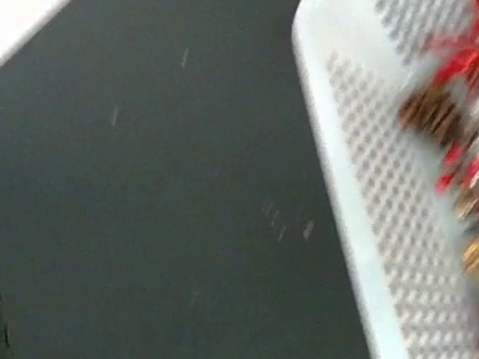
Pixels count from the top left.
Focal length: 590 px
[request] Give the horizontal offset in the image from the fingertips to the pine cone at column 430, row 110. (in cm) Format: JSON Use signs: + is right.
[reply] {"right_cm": 9.0}
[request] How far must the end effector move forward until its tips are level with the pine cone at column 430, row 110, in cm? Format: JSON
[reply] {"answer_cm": 26.5}
